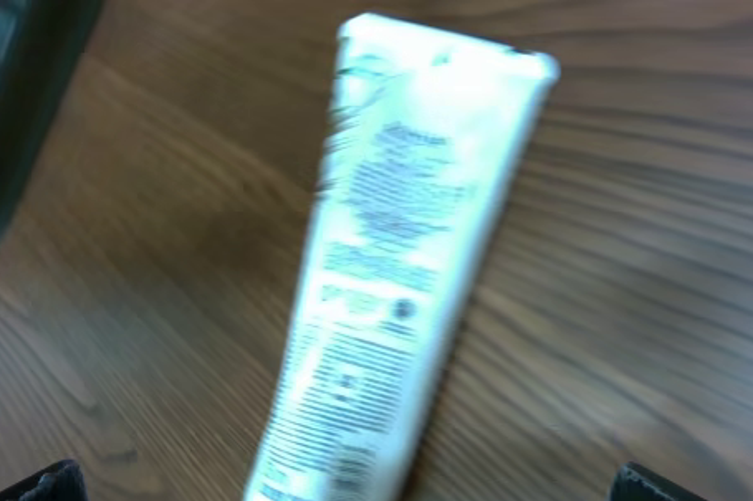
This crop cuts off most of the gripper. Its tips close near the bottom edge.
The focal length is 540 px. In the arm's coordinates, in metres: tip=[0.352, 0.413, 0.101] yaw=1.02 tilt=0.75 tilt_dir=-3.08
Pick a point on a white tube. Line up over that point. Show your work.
White tube: pixel (439, 91)
Going straight down, the gripper lands at: (491, 439)
Error right in the picture ~ -0.007 m
Error up in the picture ~ 0.121 m
Picture right, in the arm's axes = (cos(yaw), sin(yaw)) = (cos(1.02), sin(1.02)) = (0.523, 0.852)
Picture up, in the arm's axes = (-sin(yaw), cos(yaw)) = (-0.852, 0.523)
Move = error right * picture right + error up * picture up = -0.007 * (0.523, 0.852) + 0.121 * (-0.852, 0.523) = (-0.107, 0.057) m
Goal = tip + move = (0.352, 0.413) + (-0.107, 0.057) = (0.245, 0.470) m
Length of the move = sqrt((-0.107)**2 + 0.057**2) = 0.121 m
Lined up already (within 0.02 m)? 0.121 >= 0.02, so no
